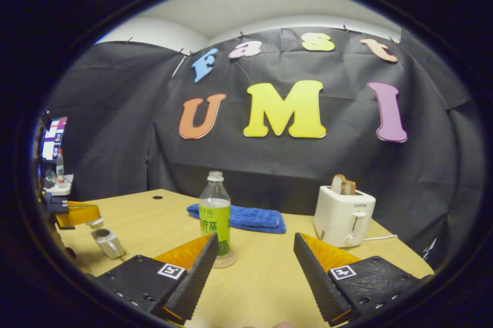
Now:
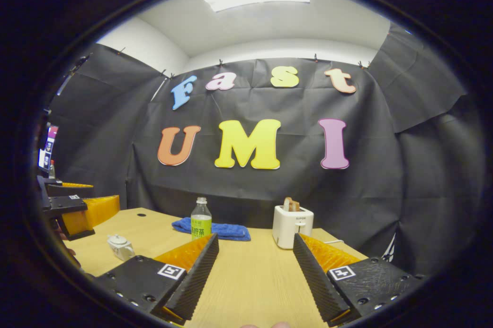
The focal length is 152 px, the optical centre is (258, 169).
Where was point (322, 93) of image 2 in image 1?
[364, 58]
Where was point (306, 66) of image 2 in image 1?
[337, 34]
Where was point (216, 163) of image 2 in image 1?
[246, 132]
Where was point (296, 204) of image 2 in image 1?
[351, 184]
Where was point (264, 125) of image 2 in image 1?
[303, 86]
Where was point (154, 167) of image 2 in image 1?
[175, 143]
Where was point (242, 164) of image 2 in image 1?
[277, 132]
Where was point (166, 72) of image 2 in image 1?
[184, 50]
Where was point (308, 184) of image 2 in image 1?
[361, 159]
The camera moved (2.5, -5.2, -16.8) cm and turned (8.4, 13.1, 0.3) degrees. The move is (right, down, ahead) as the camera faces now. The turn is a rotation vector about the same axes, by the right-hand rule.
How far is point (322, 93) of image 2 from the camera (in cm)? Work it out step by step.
Match in image 1: (364, 58)
Lens distortion: too large to triangulate
Depth: about 84.8 cm
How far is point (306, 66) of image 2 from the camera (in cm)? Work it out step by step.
Match in image 1: (337, 34)
Lens distortion: too large to triangulate
Depth: about 96.0 cm
